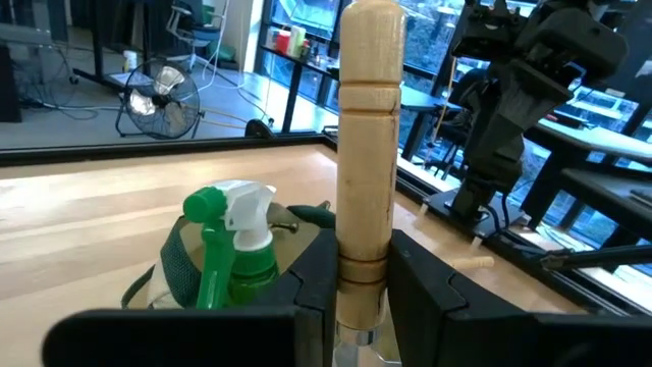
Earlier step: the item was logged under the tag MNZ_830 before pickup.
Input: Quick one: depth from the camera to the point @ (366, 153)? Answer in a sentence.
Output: Along the camera's viewing axis, the point @ (366, 153) is 8.7 cm out.
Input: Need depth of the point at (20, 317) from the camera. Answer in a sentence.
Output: From the viewpoint of this photo, the point at (20, 317) is 26.2 cm away.
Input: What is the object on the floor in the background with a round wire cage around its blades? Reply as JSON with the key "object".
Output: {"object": "fan"}
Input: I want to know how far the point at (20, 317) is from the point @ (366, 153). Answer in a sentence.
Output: The estimated distance from the point @ (366, 153) to the point at (20, 317) is 33.0 cm.
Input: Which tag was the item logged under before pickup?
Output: MNZ_830
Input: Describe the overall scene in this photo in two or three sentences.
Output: A gripper's black fingers are in the foreground above a light wooden tabletop, with a turned wooden handle upright between them. Behind it are green and white spray bottle parts beside a tan and green bag-like item, and a black robot arm stands at the right. The background shows a room with a fan on the floor, a wheeled chair, desks and large windows.
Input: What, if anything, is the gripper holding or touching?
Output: It is holding a light wooden handle upright between its black fingers.
